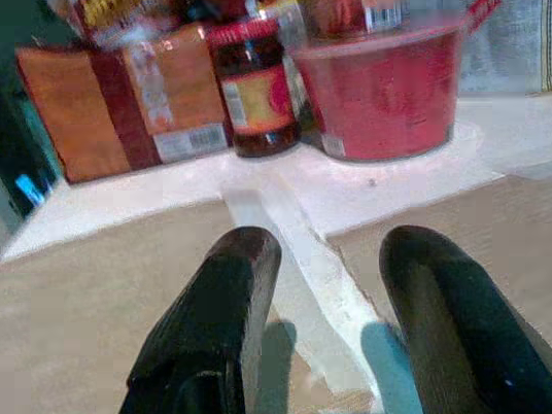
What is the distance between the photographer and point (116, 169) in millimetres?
398

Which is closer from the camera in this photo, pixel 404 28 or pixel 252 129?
pixel 404 28

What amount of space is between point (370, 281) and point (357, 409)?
62 mm

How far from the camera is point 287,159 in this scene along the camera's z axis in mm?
345

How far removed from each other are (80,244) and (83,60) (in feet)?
0.543

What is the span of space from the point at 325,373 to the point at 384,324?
3.0 cm

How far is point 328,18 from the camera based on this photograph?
0.995 ft

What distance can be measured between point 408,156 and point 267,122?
120 millimetres

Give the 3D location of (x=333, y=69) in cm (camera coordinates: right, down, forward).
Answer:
(3.8, -9.0, 27.4)

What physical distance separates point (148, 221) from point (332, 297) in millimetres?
158

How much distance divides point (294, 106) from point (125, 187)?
0.160 metres

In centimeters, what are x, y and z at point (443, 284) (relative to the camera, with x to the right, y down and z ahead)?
(2.9, 1.3, 7.1)

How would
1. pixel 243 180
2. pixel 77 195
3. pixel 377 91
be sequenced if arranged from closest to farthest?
pixel 377 91 < pixel 243 180 < pixel 77 195

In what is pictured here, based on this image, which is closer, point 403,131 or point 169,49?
point 403,131

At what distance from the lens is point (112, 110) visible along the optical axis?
0.373 m

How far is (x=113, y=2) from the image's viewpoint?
0.345 meters

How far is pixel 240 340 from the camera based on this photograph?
66mm

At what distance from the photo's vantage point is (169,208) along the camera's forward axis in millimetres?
301

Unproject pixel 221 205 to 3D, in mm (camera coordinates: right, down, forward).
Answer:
(-36, -1, 287)

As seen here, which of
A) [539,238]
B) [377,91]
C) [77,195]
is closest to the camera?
[539,238]

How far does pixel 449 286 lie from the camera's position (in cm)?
7.1

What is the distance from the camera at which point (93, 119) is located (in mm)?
376

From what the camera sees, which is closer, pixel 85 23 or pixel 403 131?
pixel 403 131
